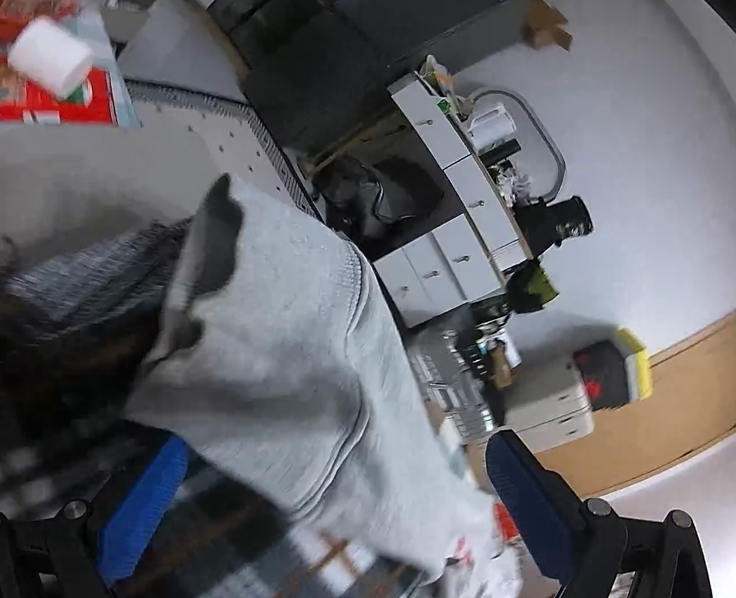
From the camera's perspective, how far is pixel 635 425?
1.533 m

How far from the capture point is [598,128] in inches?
51.35

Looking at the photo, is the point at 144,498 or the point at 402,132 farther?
the point at 402,132

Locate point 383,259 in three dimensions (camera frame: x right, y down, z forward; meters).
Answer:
(0.063, -0.159, 1.427)

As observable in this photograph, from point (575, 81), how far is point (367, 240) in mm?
1346

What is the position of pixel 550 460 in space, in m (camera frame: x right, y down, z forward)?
(1.129, 0.926, 1.779)

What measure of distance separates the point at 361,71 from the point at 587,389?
1.620 metres

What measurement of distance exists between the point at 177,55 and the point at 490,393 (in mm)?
1896

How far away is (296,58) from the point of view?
1.304 metres

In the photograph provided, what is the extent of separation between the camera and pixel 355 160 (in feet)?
4.773

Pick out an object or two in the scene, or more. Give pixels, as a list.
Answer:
- toilet roll [51,57]
- sleeve [290,354]
- plaid cloth [268,584]

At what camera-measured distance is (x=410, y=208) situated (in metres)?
1.504

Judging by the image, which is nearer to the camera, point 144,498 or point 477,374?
point 144,498

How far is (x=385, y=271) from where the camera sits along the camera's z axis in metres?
1.434

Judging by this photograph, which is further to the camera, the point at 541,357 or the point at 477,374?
the point at 541,357

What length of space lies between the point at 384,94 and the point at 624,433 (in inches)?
85.37

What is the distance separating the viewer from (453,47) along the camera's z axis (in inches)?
47.72

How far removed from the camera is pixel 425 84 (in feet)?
3.779
